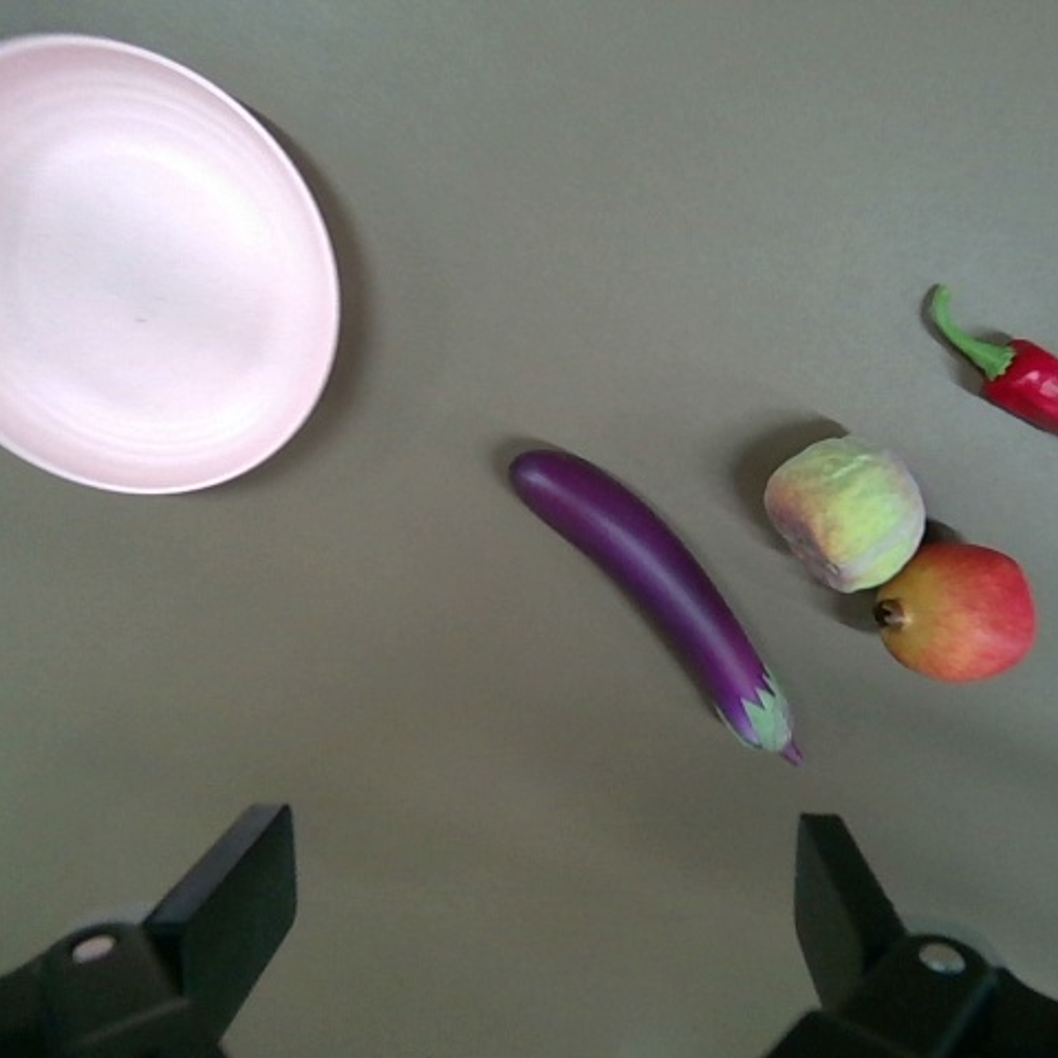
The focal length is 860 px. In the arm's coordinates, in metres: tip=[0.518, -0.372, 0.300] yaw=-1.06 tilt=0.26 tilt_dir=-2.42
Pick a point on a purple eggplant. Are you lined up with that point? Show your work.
Purple eggplant: at (589, 508)
Spot straight below the gripper: (545, 481)
Error right in the picture ≈ 0.021 m
Error up in the picture ≈ -0.013 m
Picture right, in the arm's axes = (cos(yaw), sin(yaw)) = (cos(-1.06), sin(-1.06)) = (0.489, -0.872)
Picture up, in the arm's axes = (-sin(yaw), cos(yaw)) = (0.872, 0.489)
Move = error right × picture right + error up × picture up = 0.021 × (0.489, -0.872) + (-0.013) × (0.872, 0.489) = (-0.001, -0.025) m
Goal = tip + move = (0.518, -0.372) + (-0.001, -0.025) = (0.517, -0.397) m
Distance to move = √((-0.001)² + (-0.025)²) = 0.025 m
Lined up (within 0.02 m)? 0.025 ≥ 0.02, so no
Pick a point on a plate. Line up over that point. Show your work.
Plate: at (115, 276)
Spot straight below the gripper: (545, 481)
Error right in the picture ≈ -0.195 m
Error up in the picture ≈ 0.100 m
Picture right, in the arm's axes = (cos(yaw), sin(yaw)) = (cos(-1.06), sin(-1.06)) = (0.489, -0.872)
Picture up, in the arm's axes = (-sin(yaw), cos(yaw)) = (0.872, 0.489)
Move = error right × picture right + error up × picture up = -0.195 × (0.489, -0.872) + 0.100 × (0.872, 0.489) = (-0.008, 0.219) m
Goal = tip + move = (0.518, -0.372) + (-0.008, 0.219) = (0.510, -0.153) m
Distance to move = √((-0.008)² + 0.219²) = 0.219 m
Lined up to begin with (within 0.02 m)? 0.219 ≥ 0.02, so no
